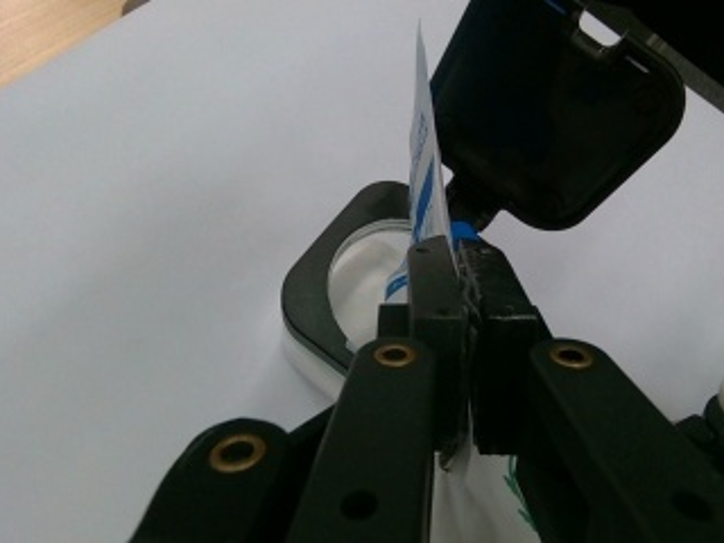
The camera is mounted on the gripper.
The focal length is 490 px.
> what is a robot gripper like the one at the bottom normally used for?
grabbing and holding things
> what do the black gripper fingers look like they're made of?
they look like they're made of hard black plastic, with brass-coloured rings at the joints.
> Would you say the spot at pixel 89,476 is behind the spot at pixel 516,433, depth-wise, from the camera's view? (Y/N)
Y
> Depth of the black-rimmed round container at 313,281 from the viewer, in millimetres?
175
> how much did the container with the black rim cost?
can't tell from the photo
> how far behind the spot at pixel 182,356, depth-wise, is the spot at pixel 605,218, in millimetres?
64
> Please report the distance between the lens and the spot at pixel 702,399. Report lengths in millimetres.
269
